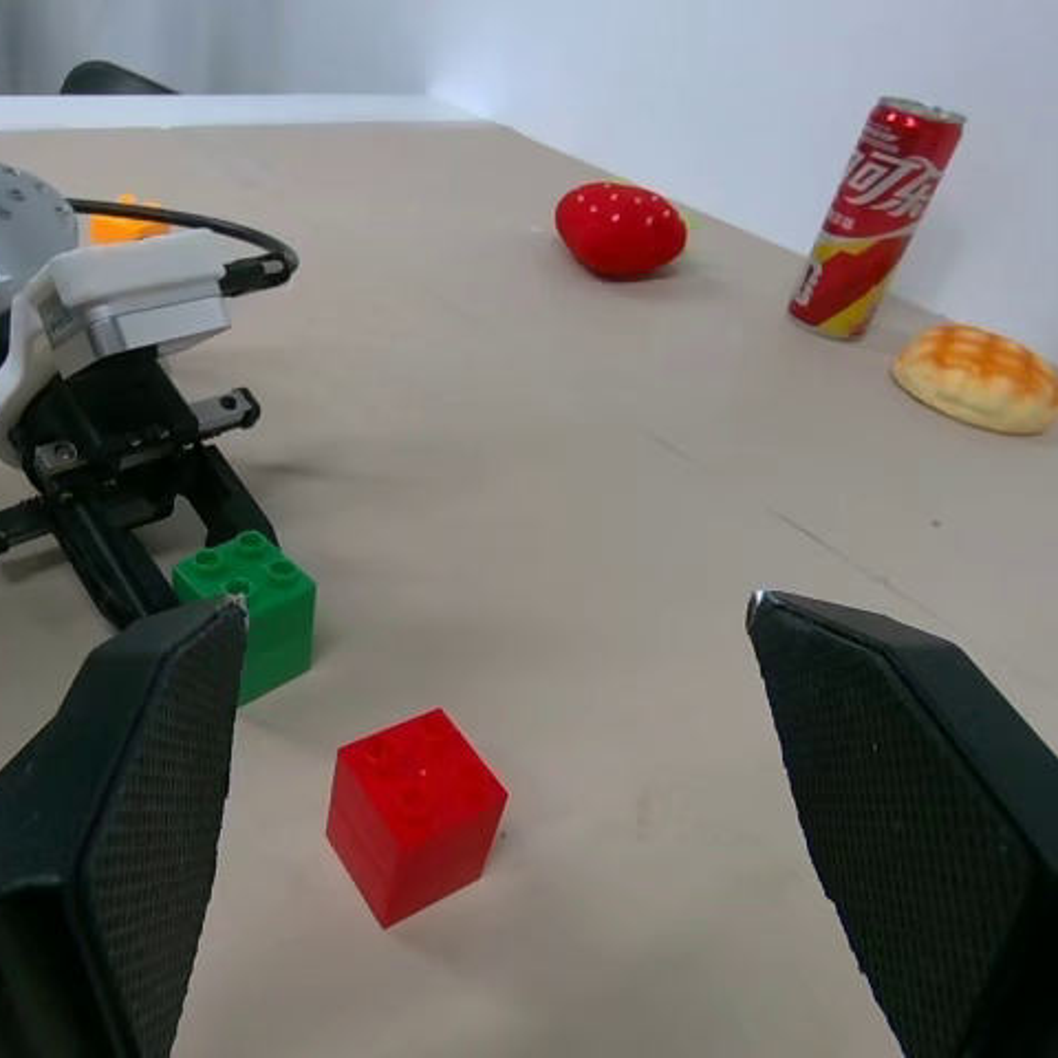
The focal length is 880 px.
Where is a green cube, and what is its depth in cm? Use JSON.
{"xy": [245, 567], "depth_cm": 25.9}
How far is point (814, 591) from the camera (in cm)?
34.5
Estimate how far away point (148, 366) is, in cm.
27.9
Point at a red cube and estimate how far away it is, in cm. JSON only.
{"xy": [417, 803], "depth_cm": 19.6}
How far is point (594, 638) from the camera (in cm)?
30.4
